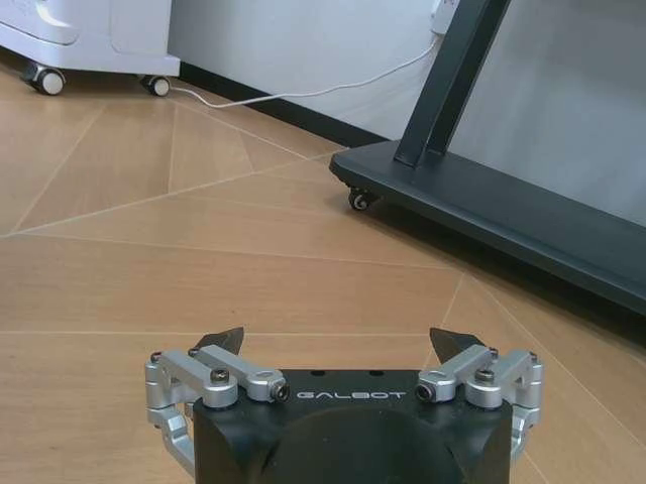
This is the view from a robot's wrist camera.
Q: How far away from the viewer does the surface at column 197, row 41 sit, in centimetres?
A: 121.1 cm
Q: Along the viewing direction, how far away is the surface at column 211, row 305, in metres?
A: 0.373 m
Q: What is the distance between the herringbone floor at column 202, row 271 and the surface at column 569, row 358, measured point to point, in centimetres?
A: 43.1 cm
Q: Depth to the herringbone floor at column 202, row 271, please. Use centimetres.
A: 41.5 cm
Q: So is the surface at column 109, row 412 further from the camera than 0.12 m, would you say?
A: yes
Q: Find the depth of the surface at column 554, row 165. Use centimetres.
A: 87.5 cm
